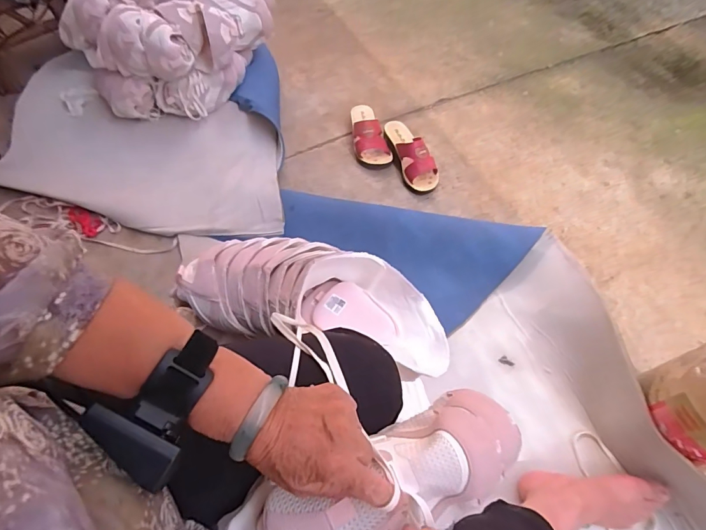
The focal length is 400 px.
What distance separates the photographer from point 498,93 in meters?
1.168

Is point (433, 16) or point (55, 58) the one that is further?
point (433, 16)

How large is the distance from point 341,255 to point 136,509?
349 mm

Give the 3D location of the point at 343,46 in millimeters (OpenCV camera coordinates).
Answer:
(-32, -702, 1299)

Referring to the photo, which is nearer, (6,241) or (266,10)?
(6,241)

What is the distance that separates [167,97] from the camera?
1.087 m

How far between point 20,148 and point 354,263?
115.4 centimetres

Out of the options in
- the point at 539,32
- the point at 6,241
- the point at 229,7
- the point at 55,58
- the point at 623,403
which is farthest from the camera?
the point at 539,32

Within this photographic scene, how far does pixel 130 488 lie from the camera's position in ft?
0.909

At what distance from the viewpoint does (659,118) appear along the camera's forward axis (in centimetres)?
110.8

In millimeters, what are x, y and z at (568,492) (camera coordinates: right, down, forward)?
(307, 324, 574)

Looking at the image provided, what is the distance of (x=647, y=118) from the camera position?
110.9cm

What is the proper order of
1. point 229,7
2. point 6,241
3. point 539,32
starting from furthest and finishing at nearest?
1. point 539,32
2. point 229,7
3. point 6,241

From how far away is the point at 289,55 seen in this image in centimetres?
127.4

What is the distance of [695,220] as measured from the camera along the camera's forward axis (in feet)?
3.056

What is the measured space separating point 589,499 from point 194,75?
1.225 metres

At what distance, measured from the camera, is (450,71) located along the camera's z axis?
1223mm

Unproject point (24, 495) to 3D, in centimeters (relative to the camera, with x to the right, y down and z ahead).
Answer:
(-14.6, 10.2, 17.9)

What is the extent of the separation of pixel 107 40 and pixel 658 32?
65.38 inches

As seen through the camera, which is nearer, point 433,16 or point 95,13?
point 95,13

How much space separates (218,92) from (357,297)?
0.824m

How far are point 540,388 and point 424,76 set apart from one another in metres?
0.943

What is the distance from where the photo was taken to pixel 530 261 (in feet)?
2.730
